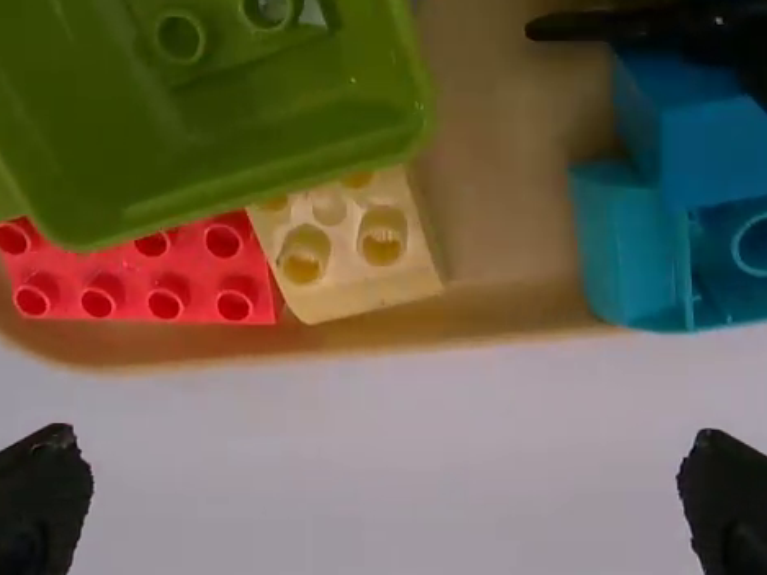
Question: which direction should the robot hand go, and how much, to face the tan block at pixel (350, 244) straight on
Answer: Left: 0.6 cm, up: 1.4 cm

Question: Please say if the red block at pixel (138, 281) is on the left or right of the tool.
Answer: Left

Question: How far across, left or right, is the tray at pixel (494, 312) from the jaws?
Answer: Right: 2.6 cm

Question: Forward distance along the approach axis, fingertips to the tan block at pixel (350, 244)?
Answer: 4.4 cm

